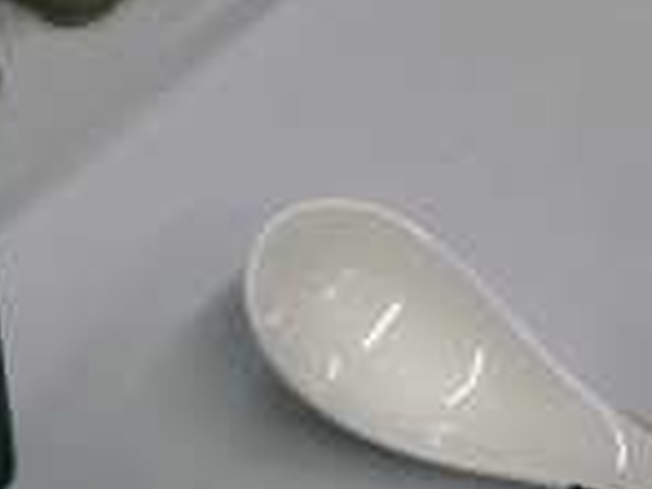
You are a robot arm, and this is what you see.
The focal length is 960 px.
Is the spoon located at (513, 411) more than 100 millimeters from where the picture was taken? Answer yes or no.
yes

Next: the surface at (345, 41) or the surface at (200, 200), which is closer to the camera? Use a full sentence.
Between the surface at (345, 41) and the surface at (200, 200), the one more in the foreground is the surface at (200, 200).

What's the camera's distance to the surface at (125, 350)? Use a full sentence.
The distance between the lens and the surface at (125, 350) is 179 millimeters.

Could you estimate how far the surface at (438, 345) is from the camera? Use a full sentence.
From the look of it, the surface at (438, 345) is 175 millimeters from the camera.

